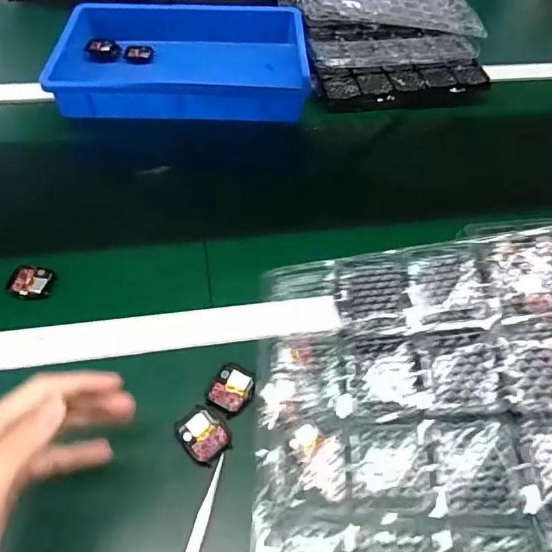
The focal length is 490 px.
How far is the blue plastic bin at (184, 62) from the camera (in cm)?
77.4
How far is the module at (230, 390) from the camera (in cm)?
45.5
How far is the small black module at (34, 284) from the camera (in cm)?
52.6
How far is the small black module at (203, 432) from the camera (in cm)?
43.0
